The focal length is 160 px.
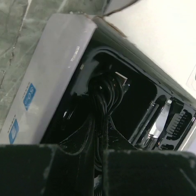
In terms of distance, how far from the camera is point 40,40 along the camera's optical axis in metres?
0.126

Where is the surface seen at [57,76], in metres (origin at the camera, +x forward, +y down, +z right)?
(0.087, -0.012, -0.022)

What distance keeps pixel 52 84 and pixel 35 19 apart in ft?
0.208

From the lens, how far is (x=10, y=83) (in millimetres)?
131

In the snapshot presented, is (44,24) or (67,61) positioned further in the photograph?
(44,24)

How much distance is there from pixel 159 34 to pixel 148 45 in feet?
0.044

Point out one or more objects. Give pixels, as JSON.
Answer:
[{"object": "coiled black cable", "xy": [106, 92]}]

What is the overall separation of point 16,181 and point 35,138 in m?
0.066

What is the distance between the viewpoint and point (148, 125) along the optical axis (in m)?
0.188

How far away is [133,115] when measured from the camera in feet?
0.563

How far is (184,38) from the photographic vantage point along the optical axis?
13.6cm

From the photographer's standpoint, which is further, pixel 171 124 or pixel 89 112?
pixel 171 124

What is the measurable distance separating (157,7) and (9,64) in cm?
11.4

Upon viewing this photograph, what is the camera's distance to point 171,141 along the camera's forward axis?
0.251m

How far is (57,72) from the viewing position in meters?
0.088

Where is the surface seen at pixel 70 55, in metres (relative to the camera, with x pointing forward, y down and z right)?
(0.084, -0.022, -0.014)

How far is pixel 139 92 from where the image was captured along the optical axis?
0.162 metres

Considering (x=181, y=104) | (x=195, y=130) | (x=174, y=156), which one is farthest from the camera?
(x=195, y=130)
